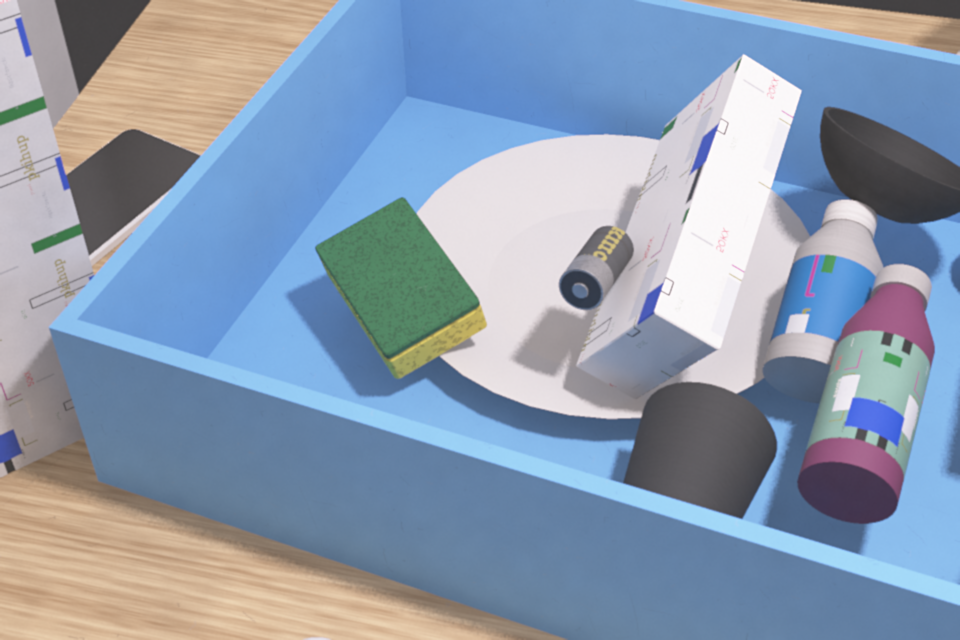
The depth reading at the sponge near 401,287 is 82.3 centimeters.
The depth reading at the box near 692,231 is 75.3 centimeters.
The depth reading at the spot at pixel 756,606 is 64.2 centimeters.
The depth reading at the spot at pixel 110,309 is 74.7 centimeters.
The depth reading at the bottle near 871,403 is 70.1 centimeters.
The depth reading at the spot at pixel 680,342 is 74.1 centimeters.
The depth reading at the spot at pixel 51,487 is 79.8 centimeters.
